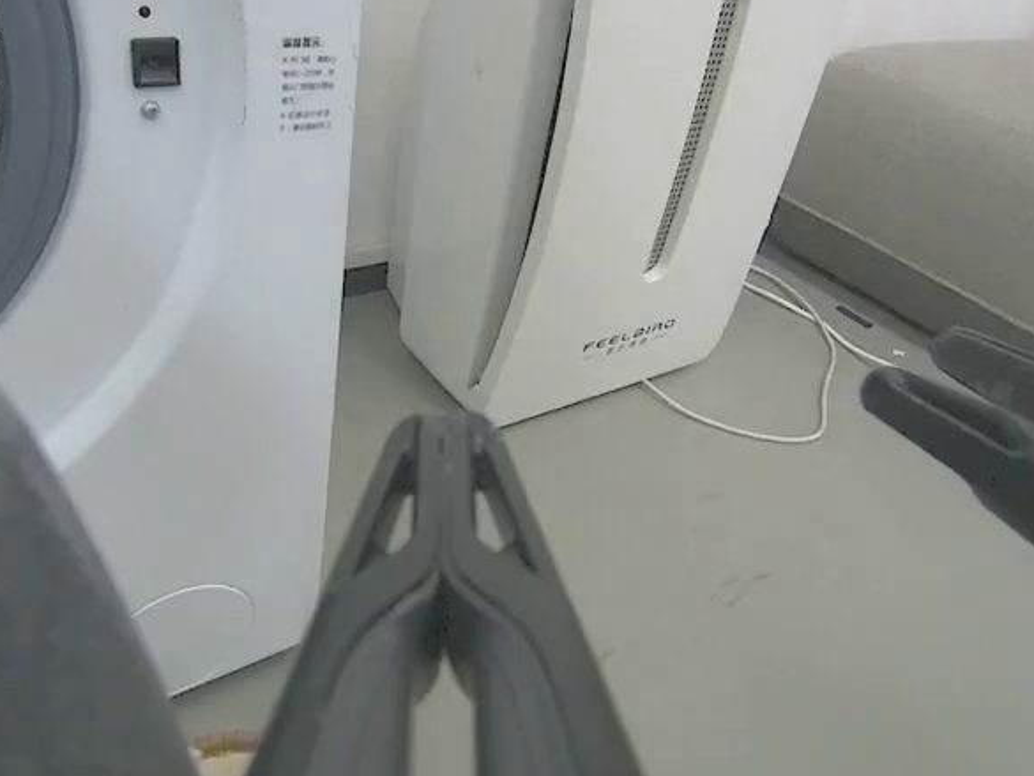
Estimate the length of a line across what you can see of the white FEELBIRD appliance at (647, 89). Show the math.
Real span ≈ 40.6 cm
Endpoints: (420, 52), (805, 115)
Apparent span = √((805 - 420)² + (115 - 52)²) = 390 px
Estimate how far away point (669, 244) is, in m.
0.885
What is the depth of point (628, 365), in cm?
99.0
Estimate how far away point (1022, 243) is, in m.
0.999
